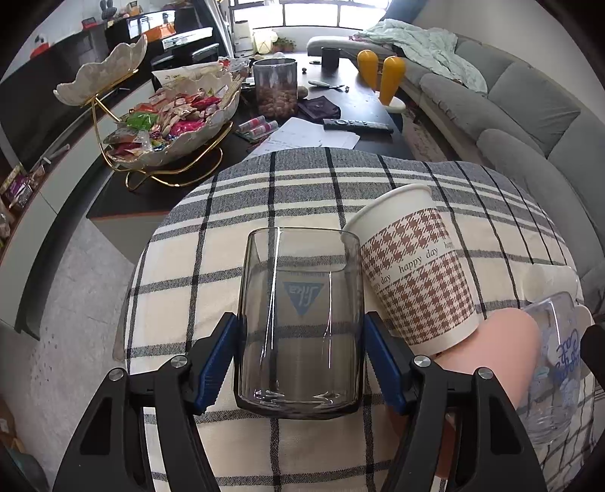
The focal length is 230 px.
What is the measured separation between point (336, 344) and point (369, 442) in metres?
0.086

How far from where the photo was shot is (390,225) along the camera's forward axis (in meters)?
0.119

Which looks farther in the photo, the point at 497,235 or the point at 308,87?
the point at 308,87

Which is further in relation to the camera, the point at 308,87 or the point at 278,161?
the point at 308,87

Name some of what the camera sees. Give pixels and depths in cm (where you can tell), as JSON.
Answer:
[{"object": "checked cloth", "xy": [303, 197], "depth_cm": 21.0}, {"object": "pink cup", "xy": [492, 352]}, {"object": "paper cup", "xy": [414, 265], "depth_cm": 11.4}, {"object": "bottle", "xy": [556, 360]}, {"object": "smoky glass cup", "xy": [299, 322]}]

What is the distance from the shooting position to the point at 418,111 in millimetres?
1261

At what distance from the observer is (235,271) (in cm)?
17.2

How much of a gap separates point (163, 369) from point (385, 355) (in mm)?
83

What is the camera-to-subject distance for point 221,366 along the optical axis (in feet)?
0.277

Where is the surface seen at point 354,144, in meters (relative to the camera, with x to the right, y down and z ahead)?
(0.105, -0.220, 0.406)

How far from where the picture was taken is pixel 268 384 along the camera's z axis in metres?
0.088

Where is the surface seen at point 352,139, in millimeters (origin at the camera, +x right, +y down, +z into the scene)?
(104, -235, 416)

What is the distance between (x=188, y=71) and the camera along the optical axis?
0.360 m

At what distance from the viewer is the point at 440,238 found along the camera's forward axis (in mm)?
114

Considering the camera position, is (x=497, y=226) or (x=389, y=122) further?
(x=389, y=122)

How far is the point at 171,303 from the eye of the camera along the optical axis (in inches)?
6.21

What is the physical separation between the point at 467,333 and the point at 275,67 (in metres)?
0.548
